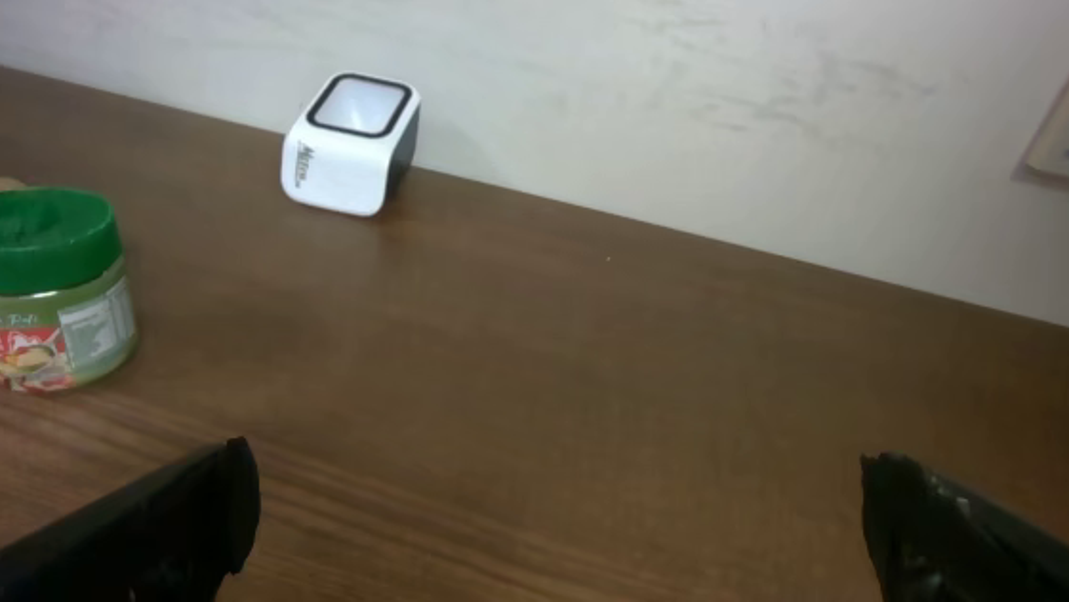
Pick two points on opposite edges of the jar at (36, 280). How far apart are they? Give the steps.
True size ≈ 9.8 cm
Edges: (20, 191), (56, 388)
Size in the image = √((56 - 20)² + (388 - 191)²) = 200 px
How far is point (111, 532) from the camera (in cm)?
6.9
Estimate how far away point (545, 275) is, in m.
0.50
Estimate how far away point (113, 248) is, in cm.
30.4
